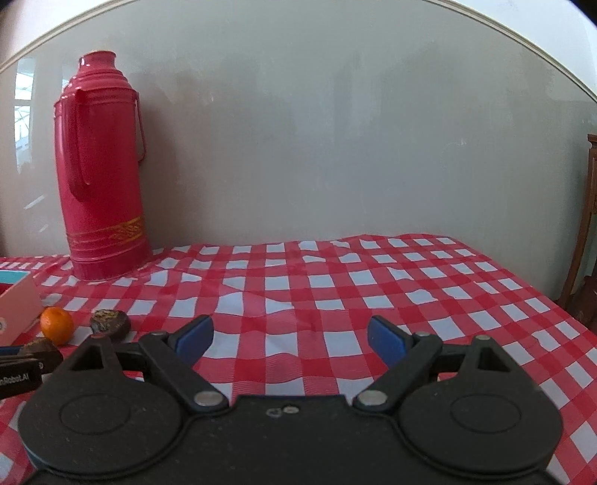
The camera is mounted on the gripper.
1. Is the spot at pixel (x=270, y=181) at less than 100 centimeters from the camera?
Yes.
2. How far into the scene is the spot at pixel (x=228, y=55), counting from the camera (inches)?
15.7 inches.
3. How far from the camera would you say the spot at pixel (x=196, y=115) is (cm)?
43.3 centimeters.
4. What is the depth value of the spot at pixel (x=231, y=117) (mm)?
441 millimeters.
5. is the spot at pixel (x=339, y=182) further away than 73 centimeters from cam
No.
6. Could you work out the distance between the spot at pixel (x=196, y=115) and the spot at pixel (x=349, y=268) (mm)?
371 millimeters.
